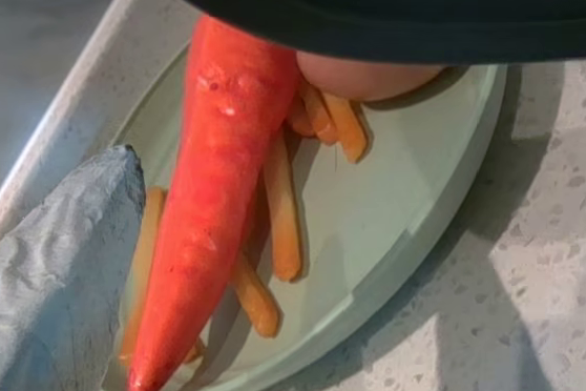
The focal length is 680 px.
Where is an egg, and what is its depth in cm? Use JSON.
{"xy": [364, 81], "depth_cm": 22.1}
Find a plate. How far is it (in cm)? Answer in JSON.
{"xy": [378, 202], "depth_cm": 21.7}
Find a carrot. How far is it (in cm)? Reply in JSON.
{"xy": [243, 76], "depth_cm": 23.5}
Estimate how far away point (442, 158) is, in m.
0.209
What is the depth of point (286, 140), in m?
0.259
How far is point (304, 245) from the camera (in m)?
0.228
